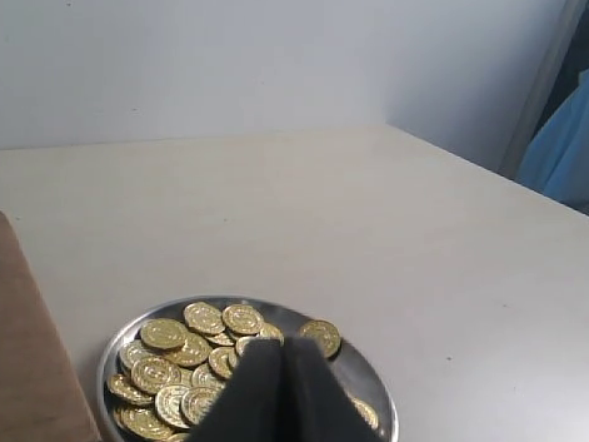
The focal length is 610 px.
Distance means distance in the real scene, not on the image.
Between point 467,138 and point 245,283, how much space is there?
973 mm

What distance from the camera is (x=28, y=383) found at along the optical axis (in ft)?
0.808

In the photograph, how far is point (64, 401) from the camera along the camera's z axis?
0.243 meters

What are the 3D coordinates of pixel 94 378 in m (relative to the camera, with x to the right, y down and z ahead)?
(-0.132, 0.104, 0.407)

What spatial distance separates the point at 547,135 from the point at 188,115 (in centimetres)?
114.8

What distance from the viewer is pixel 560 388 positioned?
52.2 cm

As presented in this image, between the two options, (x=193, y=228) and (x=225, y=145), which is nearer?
(x=193, y=228)

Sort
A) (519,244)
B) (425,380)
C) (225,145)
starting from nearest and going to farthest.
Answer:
1. (425,380)
2. (519,244)
3. (225,145)

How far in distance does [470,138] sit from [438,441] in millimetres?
1070

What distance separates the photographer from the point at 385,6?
0.984m

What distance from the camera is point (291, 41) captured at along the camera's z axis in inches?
34.92

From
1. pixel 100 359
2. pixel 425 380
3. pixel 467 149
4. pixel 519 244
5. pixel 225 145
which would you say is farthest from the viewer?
pixel 467 149

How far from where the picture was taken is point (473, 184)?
3.129 feet

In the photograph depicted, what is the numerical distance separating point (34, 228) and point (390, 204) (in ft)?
1.441

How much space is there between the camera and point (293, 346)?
0.111m

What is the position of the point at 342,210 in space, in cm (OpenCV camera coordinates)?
(5.8, -1.2, 75.1)

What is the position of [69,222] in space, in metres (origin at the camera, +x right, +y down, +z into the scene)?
(-0.213, 0.001, 0.579)

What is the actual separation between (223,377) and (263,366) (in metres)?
0.336

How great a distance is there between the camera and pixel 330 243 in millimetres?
665

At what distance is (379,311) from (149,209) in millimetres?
258

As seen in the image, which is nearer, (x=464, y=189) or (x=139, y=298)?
(x=139, y=298)

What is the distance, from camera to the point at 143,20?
71.5 centimetres

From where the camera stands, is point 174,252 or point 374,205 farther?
point 374,205
